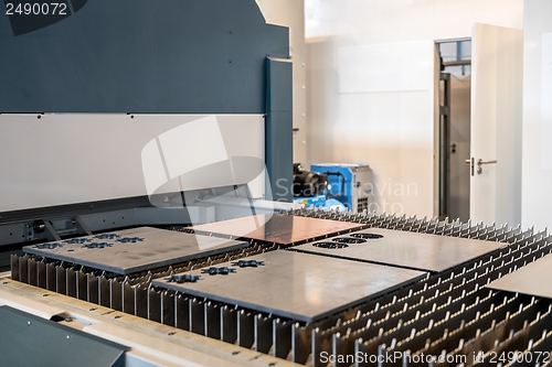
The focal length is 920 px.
> Give the depth of the metal sheet on table @ <295, 283> relative to the camera. Use centimetres.
About 434 centimeters from the camera.
